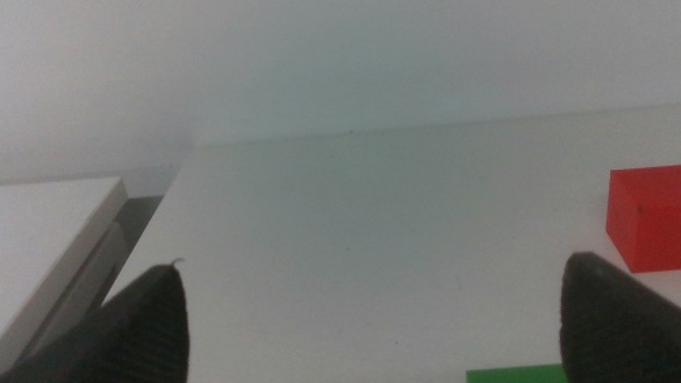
**Question:** Which way to the red cube from the tool tip, left or right? Reply in plain English.
**Answer:** Right.

**Question:** What distance along the pointing axis separates the jaws from the red cube? Give it in cm. Round it. Reply in plain English.
**Answer:** 25 centimetres from the fingertips.

